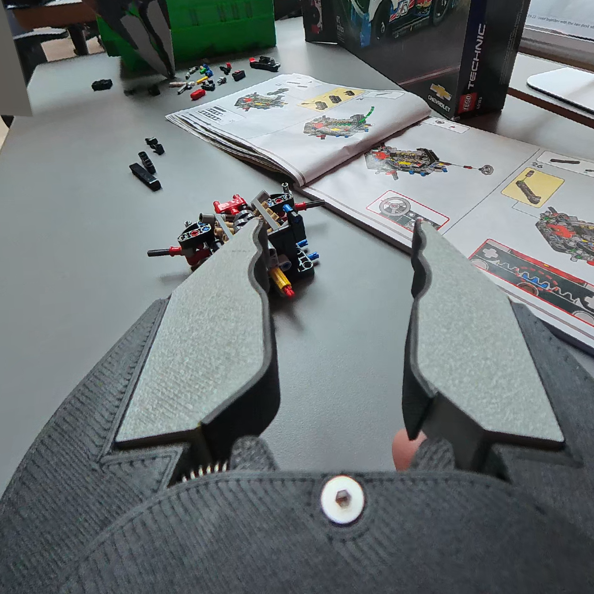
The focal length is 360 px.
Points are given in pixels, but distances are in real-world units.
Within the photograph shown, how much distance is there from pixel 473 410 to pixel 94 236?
32.2 centimetres

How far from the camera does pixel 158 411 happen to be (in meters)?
0.072

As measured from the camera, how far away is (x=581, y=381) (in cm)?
6.7

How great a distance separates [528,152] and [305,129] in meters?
0.223

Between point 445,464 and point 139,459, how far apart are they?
1.96 inches

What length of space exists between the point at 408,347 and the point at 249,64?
0.652 metres

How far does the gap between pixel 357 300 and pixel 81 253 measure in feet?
0.720

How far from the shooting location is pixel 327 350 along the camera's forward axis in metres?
0.205

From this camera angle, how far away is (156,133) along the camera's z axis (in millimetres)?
430

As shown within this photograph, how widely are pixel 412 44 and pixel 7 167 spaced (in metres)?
0.480

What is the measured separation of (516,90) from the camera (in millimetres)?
390

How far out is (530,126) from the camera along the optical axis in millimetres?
331

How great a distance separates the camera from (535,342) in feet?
0.249

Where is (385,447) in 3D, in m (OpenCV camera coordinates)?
(0.042, 0.068, 0.169)

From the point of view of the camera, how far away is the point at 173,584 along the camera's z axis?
0.049 meters

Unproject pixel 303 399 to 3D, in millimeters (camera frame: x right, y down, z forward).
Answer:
(5, 51, 190)

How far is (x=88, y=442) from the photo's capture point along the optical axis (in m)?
0.069

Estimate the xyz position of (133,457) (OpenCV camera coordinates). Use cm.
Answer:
(-2.6, 2.6, 6.6)
